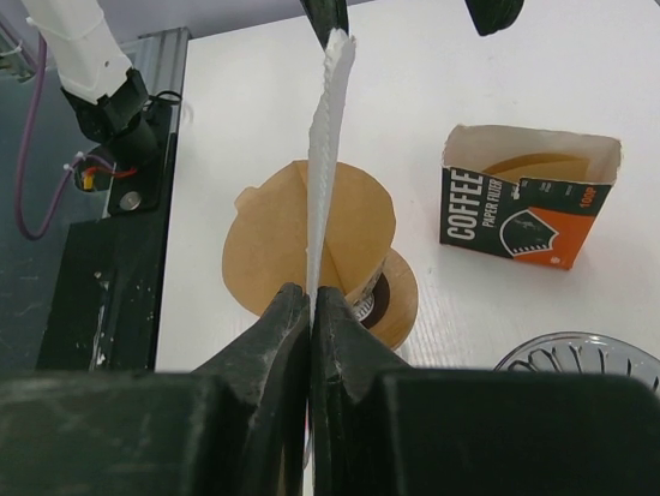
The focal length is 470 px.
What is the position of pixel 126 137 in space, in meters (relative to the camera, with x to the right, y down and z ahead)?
(-0.258, -0.140, 0.585)

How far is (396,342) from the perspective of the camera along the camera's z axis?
321 mm

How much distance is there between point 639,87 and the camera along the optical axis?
1.924 ft

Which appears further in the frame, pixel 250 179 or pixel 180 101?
pixel 180 101

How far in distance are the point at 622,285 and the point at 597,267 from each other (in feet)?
0.090

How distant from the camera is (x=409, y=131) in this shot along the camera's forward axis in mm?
607

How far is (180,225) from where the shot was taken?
0.587 metres

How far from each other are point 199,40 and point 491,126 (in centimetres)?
57.1

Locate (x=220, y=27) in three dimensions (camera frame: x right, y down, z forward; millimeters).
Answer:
(-192, -386, 806)

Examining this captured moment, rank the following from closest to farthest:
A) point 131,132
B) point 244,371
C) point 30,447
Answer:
point 30,447 → point 244,371 → point 131,132

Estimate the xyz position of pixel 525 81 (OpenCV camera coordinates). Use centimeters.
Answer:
(25.9, -22.1, 62.1)

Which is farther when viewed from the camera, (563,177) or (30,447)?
(563,177)

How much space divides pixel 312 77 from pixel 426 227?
0.310 m

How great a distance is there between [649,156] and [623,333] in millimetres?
223

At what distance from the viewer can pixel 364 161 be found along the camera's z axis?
593 millimetres

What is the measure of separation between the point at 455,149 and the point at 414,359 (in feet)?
0.662

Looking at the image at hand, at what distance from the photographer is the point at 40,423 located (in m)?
0.031

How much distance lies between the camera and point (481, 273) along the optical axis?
0.491 m

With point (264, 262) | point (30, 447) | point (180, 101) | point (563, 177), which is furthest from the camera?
point (180, 101)

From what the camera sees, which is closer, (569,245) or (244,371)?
(244,371)

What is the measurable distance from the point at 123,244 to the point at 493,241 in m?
0.436

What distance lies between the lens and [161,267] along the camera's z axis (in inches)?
21.98

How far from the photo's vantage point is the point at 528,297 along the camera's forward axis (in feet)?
1.546
